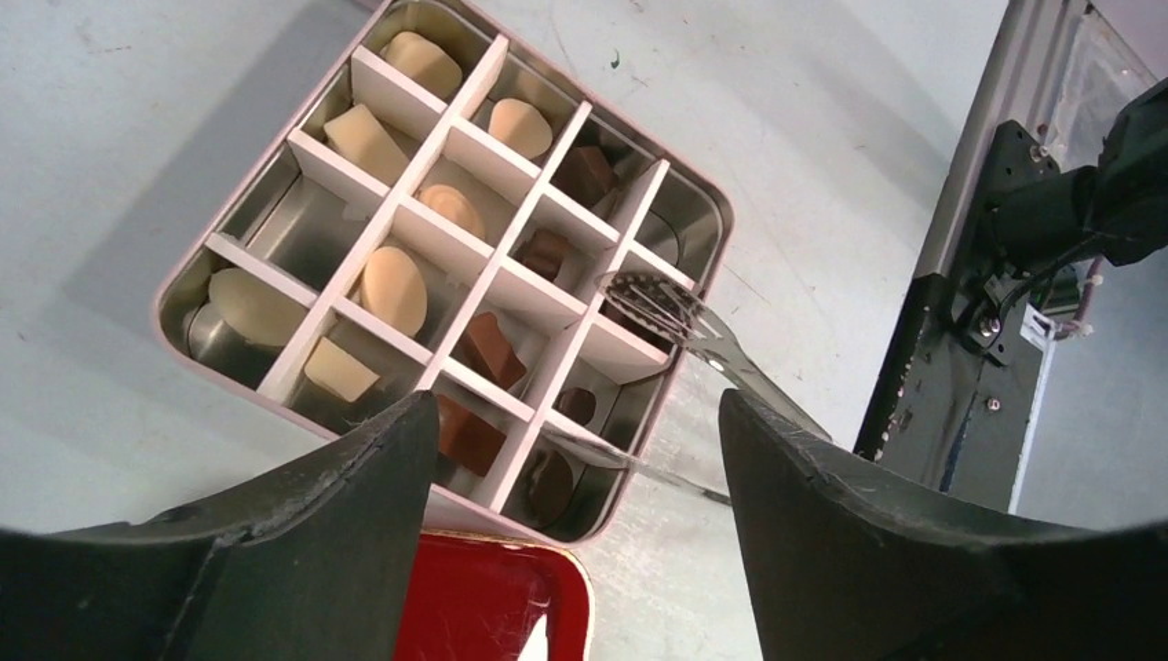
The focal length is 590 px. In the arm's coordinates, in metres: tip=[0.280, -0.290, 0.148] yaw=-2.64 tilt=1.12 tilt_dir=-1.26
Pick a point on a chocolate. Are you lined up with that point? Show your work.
Chocolate: at (473, 439)
Spot straight below the gripper: (481, 423)
Offset right in the image: about -0.003 m
Offset up in the image: about -0.006 m
Image right, in the arm's axes = (cos(yaw), sin(yaw)) = (cos(-2.64), sin(-2.64)) = (-0.877, -0.481)
Image up, in the arm's axes = (-sin(yaw), cos(yaw)) = (0.481, -0.877)
Move = offset right * image right + offset up * image up = -0.003 * (-0.877, -0.481) + (-0.006) * (0.481, -0.877) = (0.000, 0.007) m
New position = tip + move = (0.280, -0.290) + (0.000, 0.007) = (0.280, -0.283) m
Length of the move = sqrt(0.000^2 + 0.007^2) = 0.007 m
Lined up (within 0.02 m)? 0.007 < 0.02, so yes
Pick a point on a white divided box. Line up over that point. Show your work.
White divided box: at (557, 329)
Spot straight below the gripper: (481, 423)
Offset right in the image: about 0.033 m
Offset up in the image: about 0.044 m
Image right, in the arm's axes = (cos(yaw), sin(yaw)) = (cos(-2.64), sin(-2.64)) = (-0.877, -0.481)
Image up, in the arm's axes = (-sin(yaw), cos(yaw)) = (0.481, -0.877)
Move = offset right * image right + offset up * image up = 0.033 * (-0.877, -0.481) + 0.044 * (0.481, -0.877) = (-0.008, -0.054) m
New position = tip + move = (0.280, -0.290) + (-0.008, -0.054) = (0.272, -0.344) m
Length of the move = sqrt((-0.008)^2 + (-0.054)^2) = 0.055 m
Lined up already (within 0.02 m)? 0.055 >= 0.02, so no
